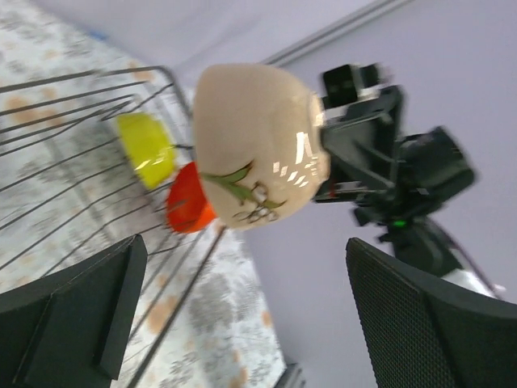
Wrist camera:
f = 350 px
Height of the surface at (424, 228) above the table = 0.367 m
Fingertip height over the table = 0.287 m
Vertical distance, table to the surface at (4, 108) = 0.000 m
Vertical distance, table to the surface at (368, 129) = 0.349 m
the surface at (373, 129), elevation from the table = 0.353 m
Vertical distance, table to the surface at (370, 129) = 0.351 m
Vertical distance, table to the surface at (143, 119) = 0.095 m
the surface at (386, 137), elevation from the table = 0.361 m
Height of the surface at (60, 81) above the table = 0.000 m
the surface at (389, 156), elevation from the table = 0.357 m
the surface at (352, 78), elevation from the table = 0.352 m
